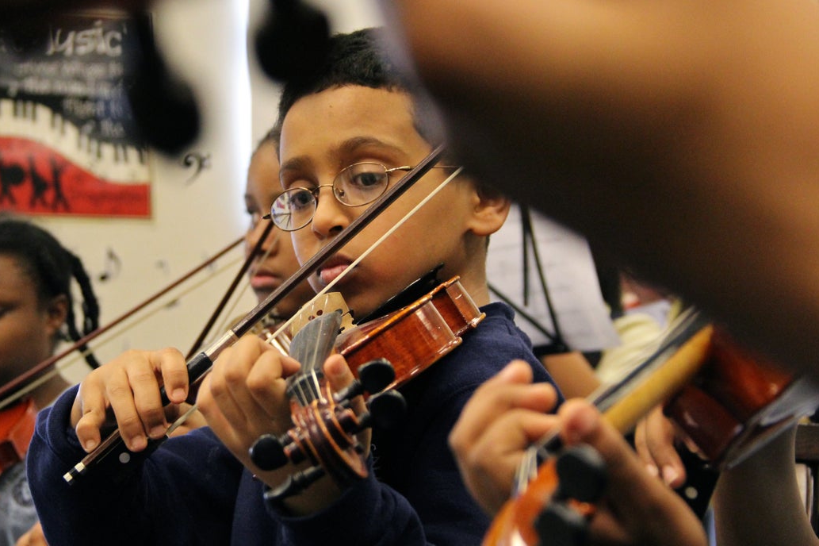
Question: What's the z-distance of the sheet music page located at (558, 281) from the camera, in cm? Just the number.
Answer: 164.0

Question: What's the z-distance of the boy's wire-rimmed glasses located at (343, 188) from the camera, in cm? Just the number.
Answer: 115.5

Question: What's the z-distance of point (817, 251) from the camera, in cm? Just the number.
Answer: 67.5

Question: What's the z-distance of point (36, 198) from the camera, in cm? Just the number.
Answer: 235.0

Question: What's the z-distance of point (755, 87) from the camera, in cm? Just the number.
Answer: 67.3

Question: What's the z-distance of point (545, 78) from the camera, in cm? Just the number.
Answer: 67.2

